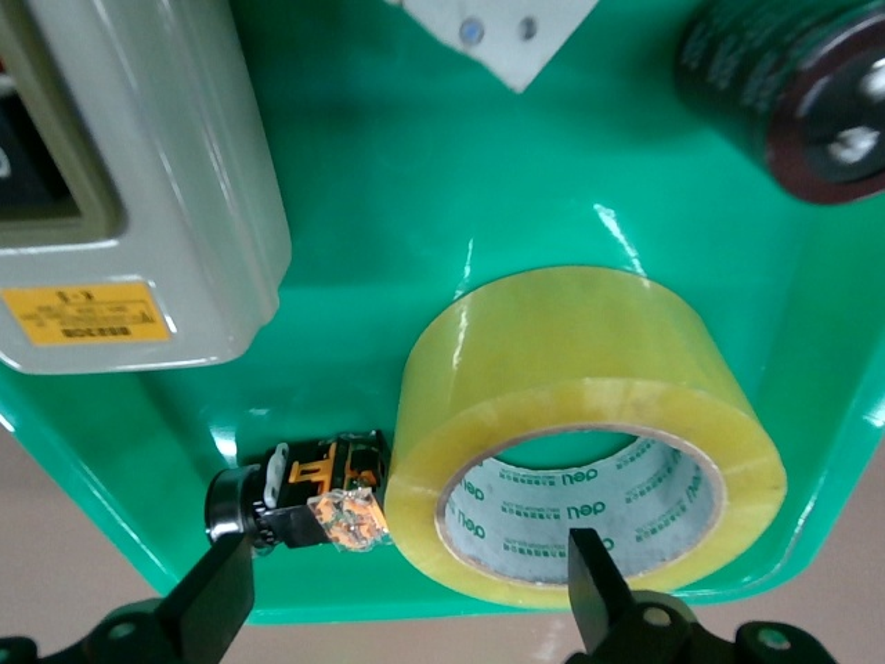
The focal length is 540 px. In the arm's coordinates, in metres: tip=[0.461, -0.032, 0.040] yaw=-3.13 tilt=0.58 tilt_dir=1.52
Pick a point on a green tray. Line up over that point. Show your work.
Green tray: at (434, 183)
Going straight down, the gripper lands at: (413, 540)
Gap right in the picture ≈ 0.007 m
Gap up in the picture ≈ 0.094 m
Picture right, in the arm's axes = (cos(yaw), sin(yaw)) = (cos(-3.13), sin(-3.13)) = (-1.000, -0.012)
Picture up, in the arm's axes = (-sin(yaw), cos(yaw)) = (0.012, -1.000)
Move = gap right * picture right + gap up * picture up = 0.007 * (-1.000, -0.012) + 0.094 * (0.012, -1.000) = (-0.006, -0.094) m
Goal = tip + move = (0.461, -0.032) + (-0.006, -0.094) = (0.455, -0.126) m
Length of the move = sqrt((-0.006)^2 + (-0.094)^2) = 0.094 m
Lined up already (within 0.02 m)? 0.094 >= 0.02, so no
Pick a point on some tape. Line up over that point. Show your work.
Tape: at (555, 360)
Going straight down, the gripper lands at: (413, 540)
Gap right in the picture ≈ 0.038 m
Gap up in the picture ≈ 0.065 m
Picture right, in the arm's axes = (cos(yaw), sin(yaw)) = (cos(-3.13), sin(-3.13)) = (-1.000, -0.012)
Picture up, in the arm's axes = (-sin(yaw), cos(yaw)) = (0.012, -1.000)
Move = gap right * picture right + gap up * picture up = 0.038 * (-1.000, -0.012) + 0.065 * (0.012, -1.000) = (-0.037, -0.065) m
Goal = tip + move = (0.461, -0.032) + (-0.037, -0.065) = (0.424, -0.097) m
Length of the move = sqrt((-0.037)^2 + (-0.065)^2) = 0.075 m
Lined up already (within 0.02 m)? 0.075 >= 0.02, so no
